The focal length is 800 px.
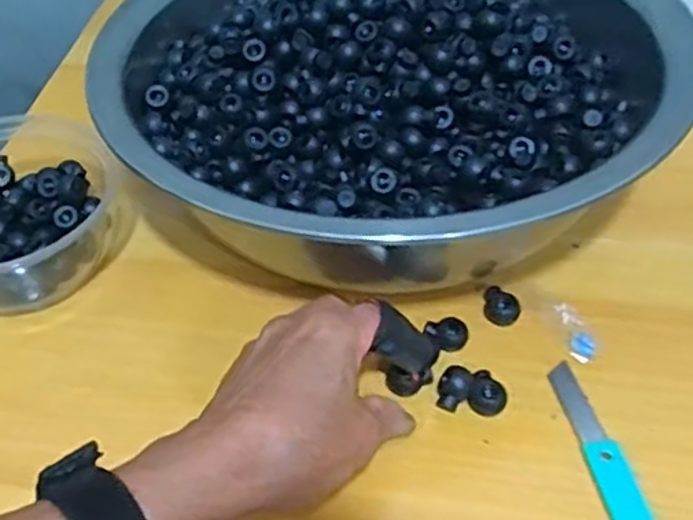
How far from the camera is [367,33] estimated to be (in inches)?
19.34

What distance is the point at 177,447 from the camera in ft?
0.958

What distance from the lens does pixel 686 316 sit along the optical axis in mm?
446

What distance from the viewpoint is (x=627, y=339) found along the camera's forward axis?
43.5 centimetres

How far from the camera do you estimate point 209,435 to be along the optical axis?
29.5 centimetres

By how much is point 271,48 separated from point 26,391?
25.0cm

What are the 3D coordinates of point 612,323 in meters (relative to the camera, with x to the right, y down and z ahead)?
(0.139, 0.033, 0.443)

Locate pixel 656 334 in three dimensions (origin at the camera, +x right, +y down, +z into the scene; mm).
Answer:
(159, 38, 437)

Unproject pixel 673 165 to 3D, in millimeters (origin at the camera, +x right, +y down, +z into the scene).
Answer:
(204, -60, 532)

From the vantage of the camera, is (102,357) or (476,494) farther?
(102,357)

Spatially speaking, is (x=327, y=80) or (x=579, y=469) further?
(x=327, y=80)

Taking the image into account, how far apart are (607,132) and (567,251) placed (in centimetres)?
7.1

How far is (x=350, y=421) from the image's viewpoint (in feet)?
1.043

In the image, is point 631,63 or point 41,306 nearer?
point 41,306

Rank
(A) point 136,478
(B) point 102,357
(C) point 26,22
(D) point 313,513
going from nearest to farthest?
(A) point 136,478, (D) point 313,513, (B) point 102,357, (C) point 26,22

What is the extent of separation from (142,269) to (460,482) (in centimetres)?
22.3

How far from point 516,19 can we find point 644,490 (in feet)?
0.930

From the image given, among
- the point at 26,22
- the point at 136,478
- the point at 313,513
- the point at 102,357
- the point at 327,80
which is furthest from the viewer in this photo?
the point at 26,22

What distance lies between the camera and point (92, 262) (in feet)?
1.566

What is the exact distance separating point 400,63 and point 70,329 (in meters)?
0.247

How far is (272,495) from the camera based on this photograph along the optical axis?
0.956 feet

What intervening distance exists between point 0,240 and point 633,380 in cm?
36.0

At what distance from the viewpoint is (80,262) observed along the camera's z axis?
0.475m
